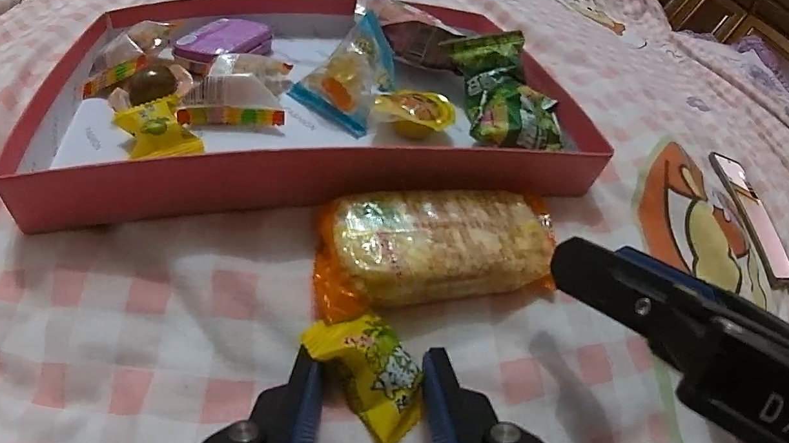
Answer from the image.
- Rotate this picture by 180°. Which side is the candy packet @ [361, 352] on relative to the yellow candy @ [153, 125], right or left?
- Left
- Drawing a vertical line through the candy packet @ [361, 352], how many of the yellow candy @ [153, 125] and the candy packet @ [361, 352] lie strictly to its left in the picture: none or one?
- One
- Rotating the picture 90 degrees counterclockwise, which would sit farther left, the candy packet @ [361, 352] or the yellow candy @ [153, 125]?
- The yellow candy
